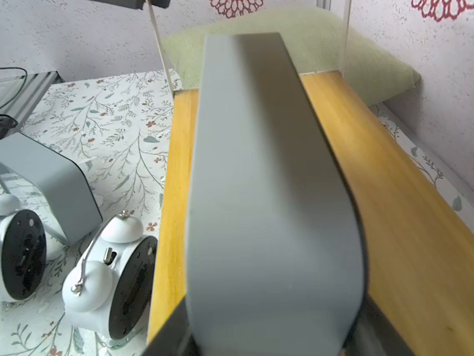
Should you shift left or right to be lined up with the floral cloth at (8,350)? Easy: left.
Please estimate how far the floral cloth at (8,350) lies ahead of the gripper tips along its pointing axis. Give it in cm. 10.0 centimetres ahead.
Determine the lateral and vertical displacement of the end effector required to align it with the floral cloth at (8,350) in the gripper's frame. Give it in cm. Shift 26.7 centimetres left and 21.3 centimetres down.
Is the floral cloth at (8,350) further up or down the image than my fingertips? In the image, the floral cloth at (8,350) appears further down.
